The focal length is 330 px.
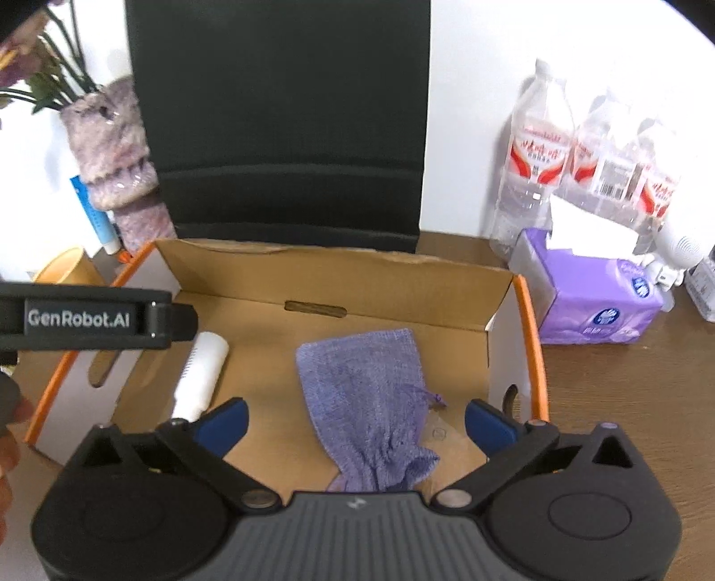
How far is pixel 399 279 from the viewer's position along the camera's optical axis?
258mm

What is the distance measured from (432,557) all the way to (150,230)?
1.450 ft

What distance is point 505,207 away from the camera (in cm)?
30.6

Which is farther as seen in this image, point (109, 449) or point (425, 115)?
point (425, 115)

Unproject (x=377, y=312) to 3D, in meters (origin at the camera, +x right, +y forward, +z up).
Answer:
(0.017, 0.290, 0.009)

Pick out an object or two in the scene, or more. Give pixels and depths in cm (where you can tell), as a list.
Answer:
- water bottles (536, 148)
- pouch (364, 402): 22.0 cm
- tissue pack (595, 304): 22.5 cm
- table (626, 402): 22.4 cm
- box (514, 340): 21.3 cm

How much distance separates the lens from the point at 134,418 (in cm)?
23.3

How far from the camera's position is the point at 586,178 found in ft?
0.812

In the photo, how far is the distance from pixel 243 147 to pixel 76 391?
24.3 cm

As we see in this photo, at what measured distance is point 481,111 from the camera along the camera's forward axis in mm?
274

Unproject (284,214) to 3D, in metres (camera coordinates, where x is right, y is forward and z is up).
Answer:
(-0.065, 0.277, 0.095)

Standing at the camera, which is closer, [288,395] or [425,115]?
[425,115]

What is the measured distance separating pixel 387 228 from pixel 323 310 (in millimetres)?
94

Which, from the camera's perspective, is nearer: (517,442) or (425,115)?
(517,442)

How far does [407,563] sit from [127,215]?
0.442m

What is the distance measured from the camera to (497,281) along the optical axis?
23.8 centimetres

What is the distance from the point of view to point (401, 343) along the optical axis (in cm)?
26.7

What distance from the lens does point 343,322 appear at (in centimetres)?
29.3
